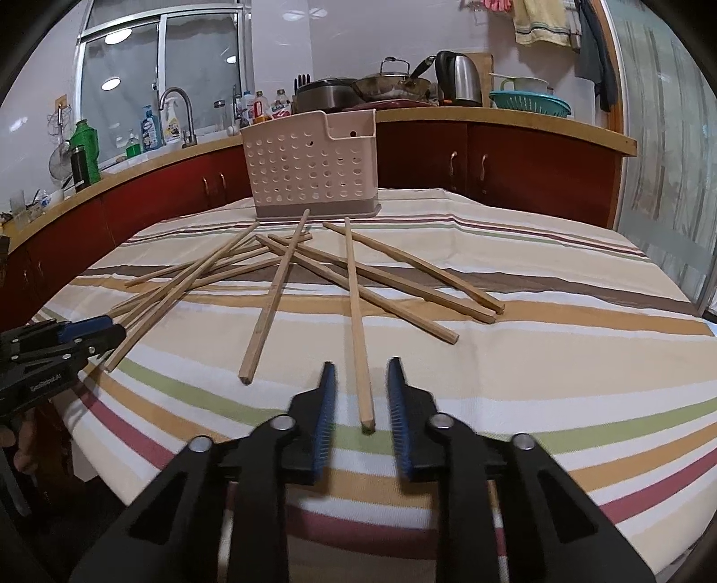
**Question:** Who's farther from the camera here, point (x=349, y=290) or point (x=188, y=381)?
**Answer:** Point (x=349, y=290).

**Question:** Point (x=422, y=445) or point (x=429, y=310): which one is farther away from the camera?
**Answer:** Point (x=429, y=310).

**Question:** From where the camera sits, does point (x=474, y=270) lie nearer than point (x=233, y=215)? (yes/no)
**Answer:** Yes.

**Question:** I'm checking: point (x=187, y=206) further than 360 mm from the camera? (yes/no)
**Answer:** Yes.

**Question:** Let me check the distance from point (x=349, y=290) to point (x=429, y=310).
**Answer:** ~56 mm.

